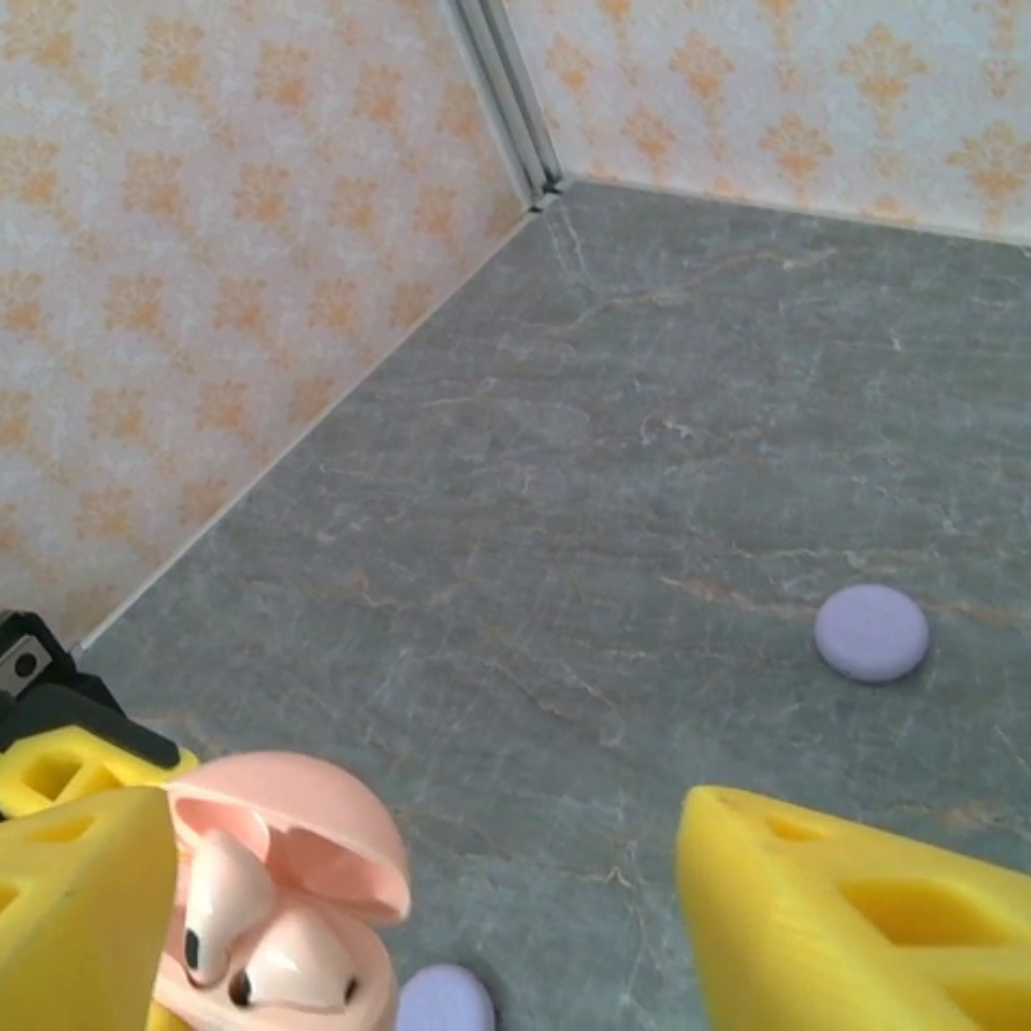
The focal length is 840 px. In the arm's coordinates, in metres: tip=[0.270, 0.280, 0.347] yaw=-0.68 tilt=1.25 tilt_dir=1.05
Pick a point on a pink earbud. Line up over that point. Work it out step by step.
Pink earbud: at (230, 896)
Where the gripper would land: below the image
Error right in the image ≈ -0.044 m
Error up in the image ≈ 0.005 m
Image right, in the arm's axes = (cos(yaw), sin(yaw)) = (cos(-0.68), sin(-0.68)) = (0.778, -0.629)
Image up, in the arm's axes = (-sin(yaw), cos(yaw)) = (0.629, 0.778)
Move = error right × image right + error up × image up = -0.044 × (0.778, -0.629) + 0.005 × (0.629, 0.778) = (-0.031, 0.032) m
New position = tip + move = (0.270, 0.280) + (-0.031, 0.032) = (0.239, 0.312) m
Length of the move = √((-0.031)² + 0.032²) = 0.045 m
Lined up before the move (within 0.02 m)? 0.045 ≥ 0.02, so no
